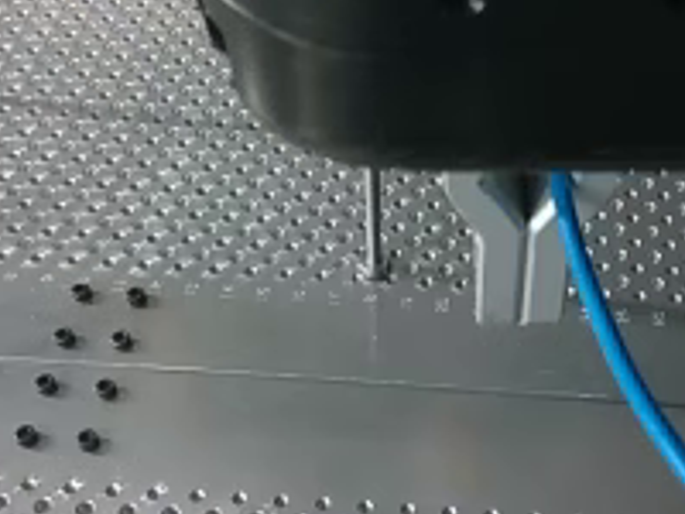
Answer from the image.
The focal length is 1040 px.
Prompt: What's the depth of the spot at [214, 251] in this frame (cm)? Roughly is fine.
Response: roughly 61 centimeters

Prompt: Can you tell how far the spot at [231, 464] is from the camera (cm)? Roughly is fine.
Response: roughly 52 centimeters

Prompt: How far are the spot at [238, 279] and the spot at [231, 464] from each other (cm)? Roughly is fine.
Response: roughly 12 centimeters

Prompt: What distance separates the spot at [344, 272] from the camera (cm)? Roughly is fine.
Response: roughly 59 centimeters

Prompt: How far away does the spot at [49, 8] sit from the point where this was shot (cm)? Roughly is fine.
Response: roughly 77 centimeters

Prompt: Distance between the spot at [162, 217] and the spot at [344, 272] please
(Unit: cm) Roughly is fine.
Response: roughly 12 centimeters

